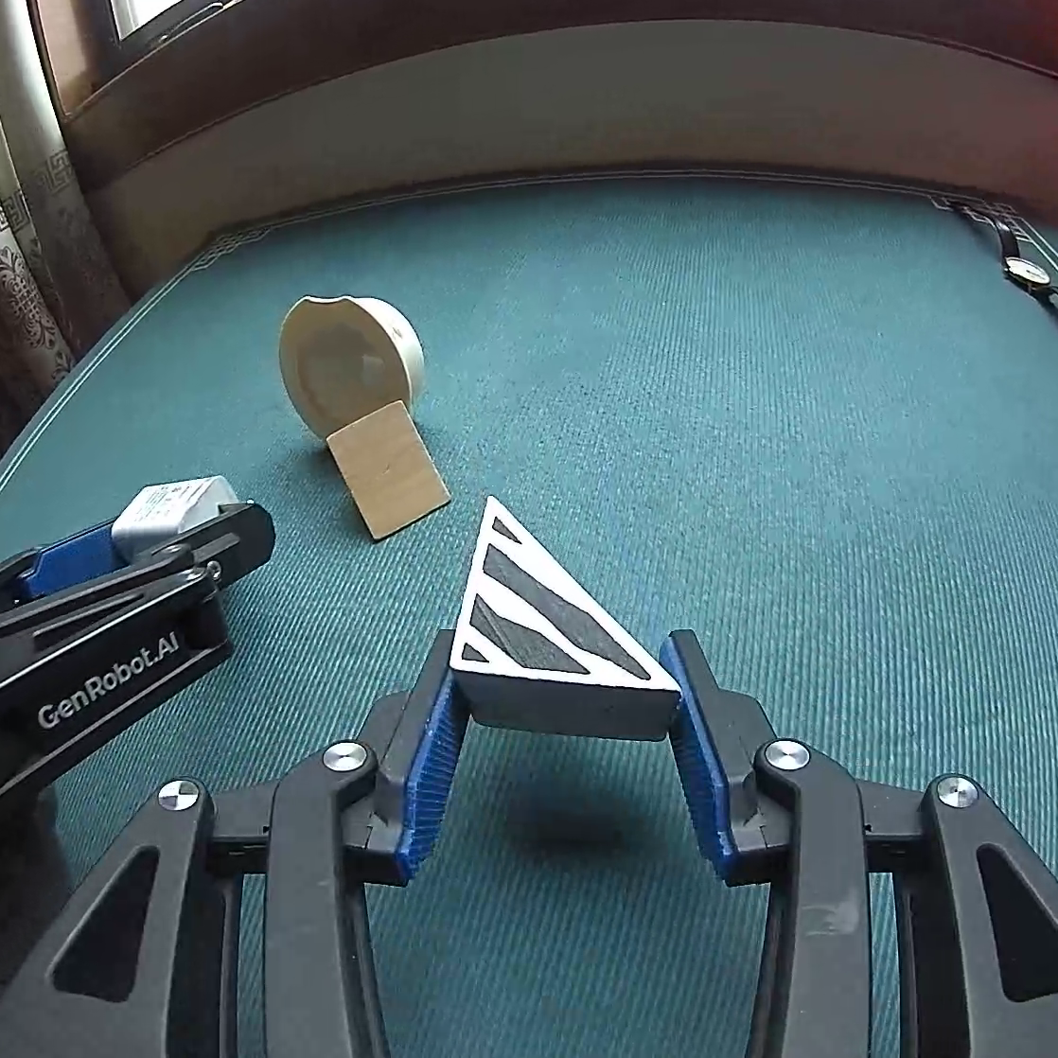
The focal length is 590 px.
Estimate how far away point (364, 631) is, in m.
0.166
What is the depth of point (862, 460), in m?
0.183
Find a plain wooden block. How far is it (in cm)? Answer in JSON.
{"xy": [386, 466], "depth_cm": 19.0}
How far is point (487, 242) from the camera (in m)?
0.338
